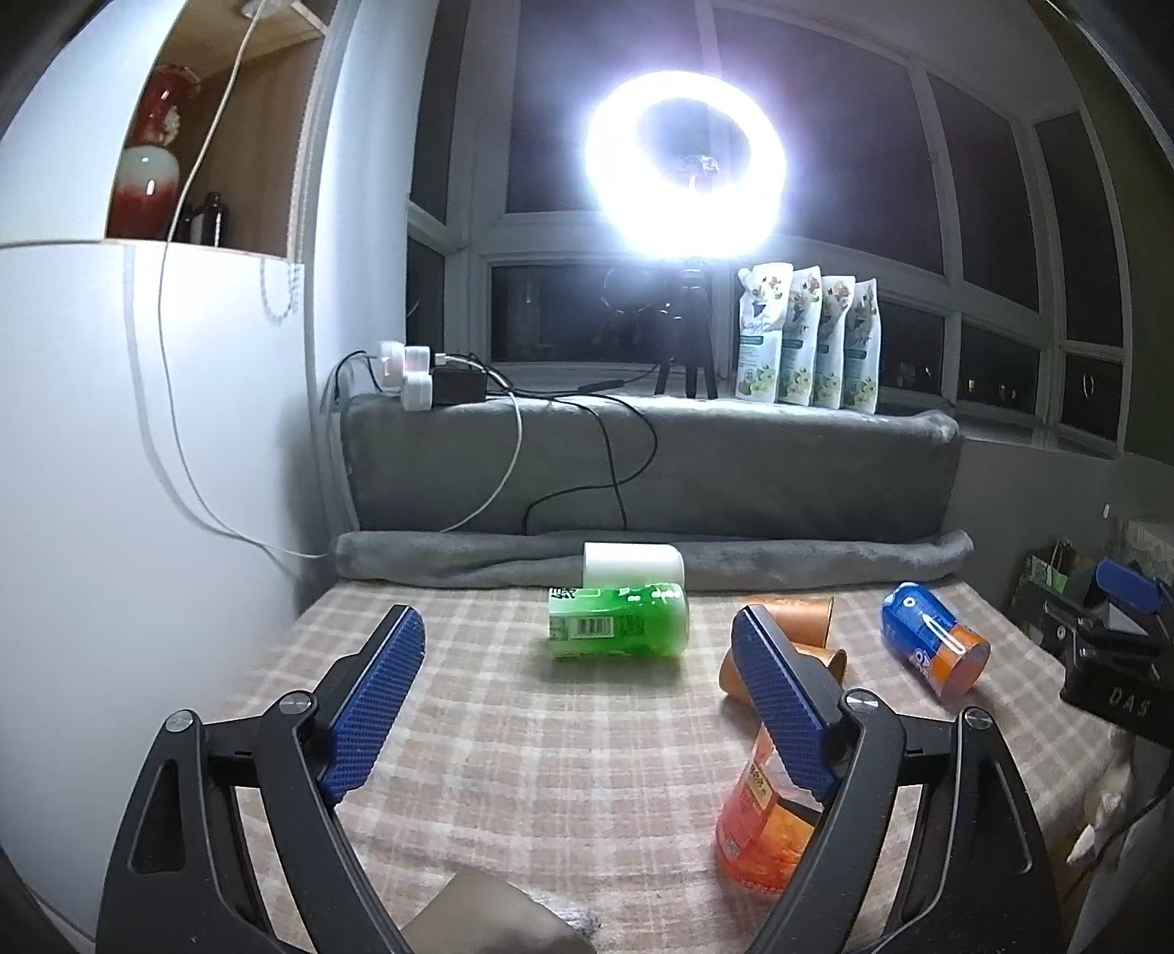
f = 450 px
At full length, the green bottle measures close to 4.5 inches.
